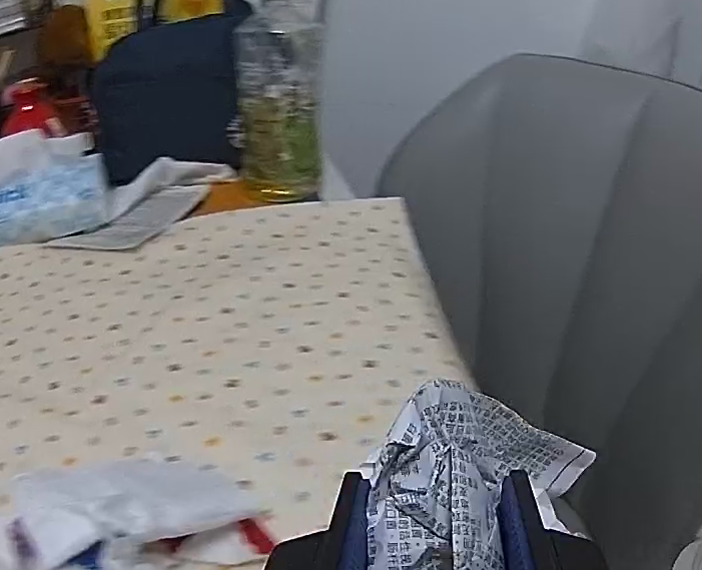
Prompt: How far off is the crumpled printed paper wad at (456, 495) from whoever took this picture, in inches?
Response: Approx. 4.2 inches.

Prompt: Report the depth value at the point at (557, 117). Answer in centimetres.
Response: Approx. 62.2 centimetres.

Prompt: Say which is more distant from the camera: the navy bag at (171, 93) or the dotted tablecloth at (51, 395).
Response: The navy bag.

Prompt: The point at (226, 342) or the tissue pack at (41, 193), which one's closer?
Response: The point at (226, 342).

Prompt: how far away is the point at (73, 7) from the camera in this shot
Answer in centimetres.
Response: Approx. 85.0 centimetres.

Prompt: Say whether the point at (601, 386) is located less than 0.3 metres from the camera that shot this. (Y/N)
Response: N.

